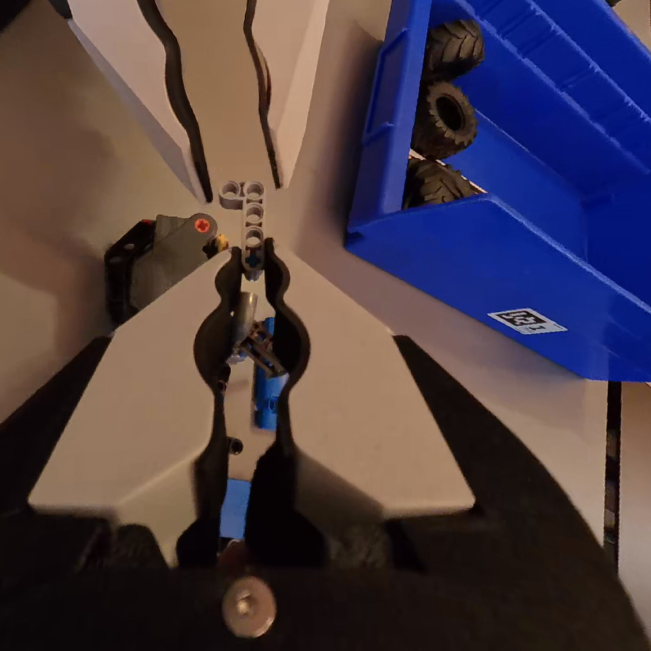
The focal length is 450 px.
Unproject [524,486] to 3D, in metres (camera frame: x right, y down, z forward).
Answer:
(0.028, 0.023, 0.074)

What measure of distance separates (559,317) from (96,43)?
28.9 centimetres

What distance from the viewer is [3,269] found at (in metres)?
0.167

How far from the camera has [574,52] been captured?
344 millimetres

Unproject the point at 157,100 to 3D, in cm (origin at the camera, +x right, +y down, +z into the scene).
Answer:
(-4.8, -6.4, 11.8)

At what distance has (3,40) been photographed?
6.99 inches

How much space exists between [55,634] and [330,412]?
0.158 feet

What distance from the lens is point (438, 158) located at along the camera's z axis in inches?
13.49

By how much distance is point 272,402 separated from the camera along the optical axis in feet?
0.743

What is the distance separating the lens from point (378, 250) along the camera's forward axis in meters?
0.270

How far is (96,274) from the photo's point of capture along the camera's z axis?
19.0cm

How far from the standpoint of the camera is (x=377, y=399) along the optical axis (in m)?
0.084

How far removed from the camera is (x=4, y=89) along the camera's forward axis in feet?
0.575

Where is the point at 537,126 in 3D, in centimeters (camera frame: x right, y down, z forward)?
(17.4, -17.0, 40.5)
